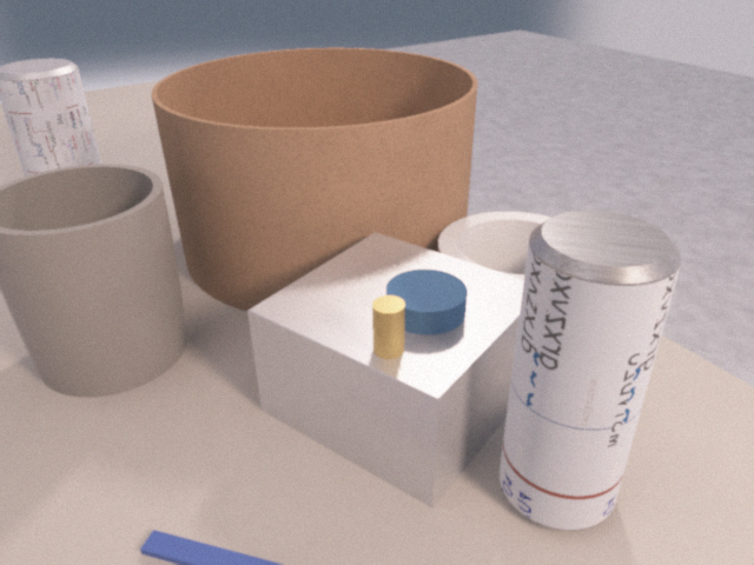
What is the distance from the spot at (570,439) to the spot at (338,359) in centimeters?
10.4 cm
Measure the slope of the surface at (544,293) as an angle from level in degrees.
90°
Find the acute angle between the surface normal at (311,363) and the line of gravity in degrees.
90°
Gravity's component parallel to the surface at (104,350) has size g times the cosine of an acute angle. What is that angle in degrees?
3°
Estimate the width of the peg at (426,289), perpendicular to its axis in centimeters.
3.9 cm
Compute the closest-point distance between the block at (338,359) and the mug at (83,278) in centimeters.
6.8 cm
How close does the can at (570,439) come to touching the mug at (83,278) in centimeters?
19.8 cm
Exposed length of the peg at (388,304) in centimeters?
2.4 cm
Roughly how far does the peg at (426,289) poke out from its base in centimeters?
1.3 cm
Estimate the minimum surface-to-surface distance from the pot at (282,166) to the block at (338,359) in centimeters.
0.9 cm
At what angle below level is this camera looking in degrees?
31°
